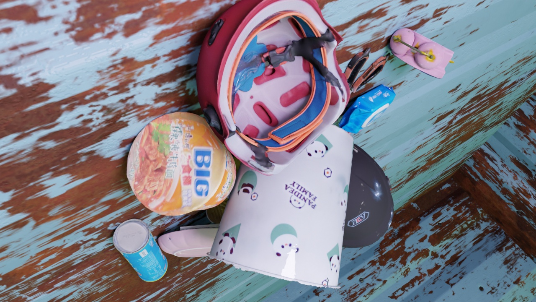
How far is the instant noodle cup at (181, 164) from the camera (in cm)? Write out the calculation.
Edge pixels: (127, 163), (235, 164)
Real size ~ 16.8 cm
Apparent size = sqrt((235 - 127)**2 + (164 - 163)**2) = 108 px
Focal length ~ 380 px
Depth = focal length * real size / apparent size = 380 * 16.8 / 108 = 59.1 cm
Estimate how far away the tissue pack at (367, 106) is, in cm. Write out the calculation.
Edge pixels: (346, 131), (390, 87)
Real size ~ 15.0 cm
Apparent size = sqrt((390 - 346)**2 + (131 - 87)**2) = 62 px
Depth = focal length * real size / apparent size = 380 * 15.0 / 62 = 91.9 cm
